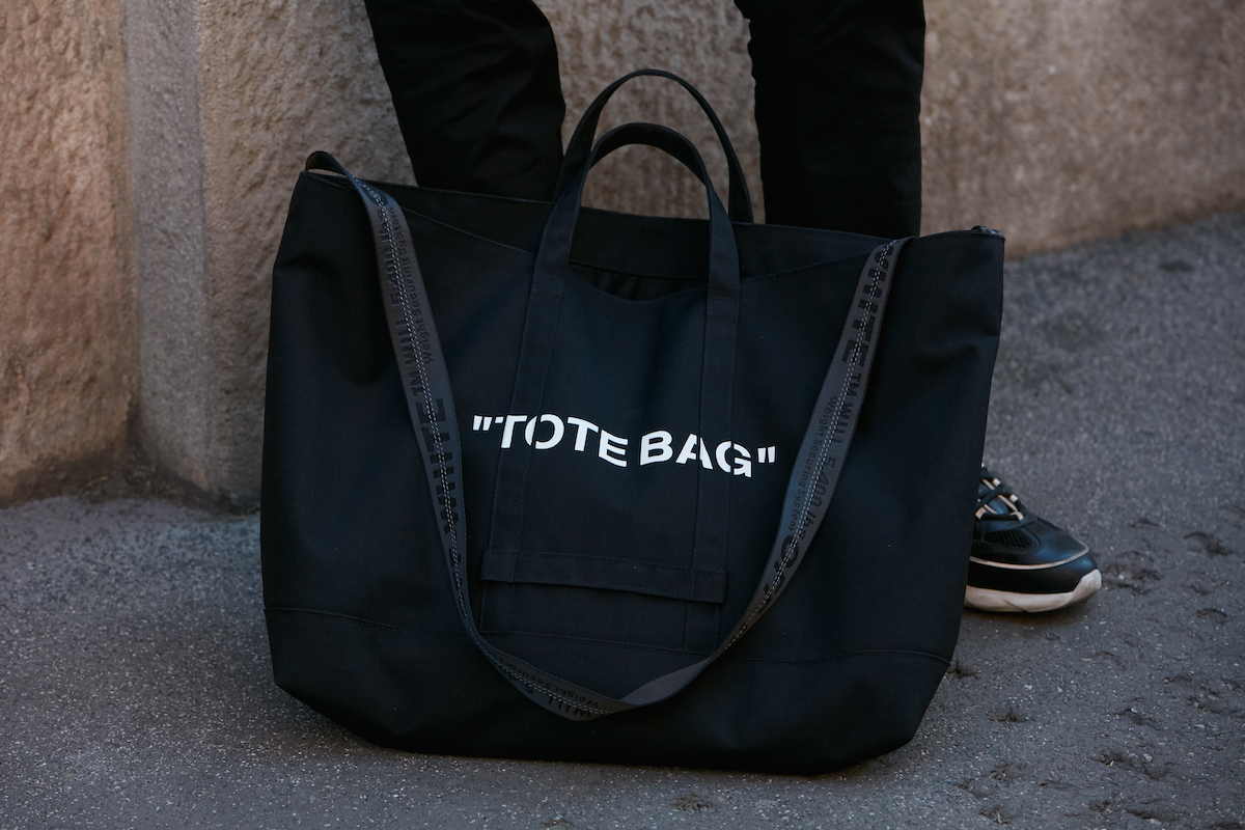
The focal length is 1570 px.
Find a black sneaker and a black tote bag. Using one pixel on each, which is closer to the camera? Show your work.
Black sneaker: at (1023, 557), depth ≈ 127.2 cm
Black tote bag: at (620, 470), depth ≈ 109.6 cm
Compare the depths: 109.6 < 127.2
Closer: black tote bag
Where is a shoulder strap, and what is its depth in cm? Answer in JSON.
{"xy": [446, 447], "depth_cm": 108.6}
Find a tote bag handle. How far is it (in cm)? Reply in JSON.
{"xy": [549, 329], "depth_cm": 112.8}
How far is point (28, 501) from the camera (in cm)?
140.6
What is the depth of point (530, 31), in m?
1.257
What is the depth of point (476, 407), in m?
1.111
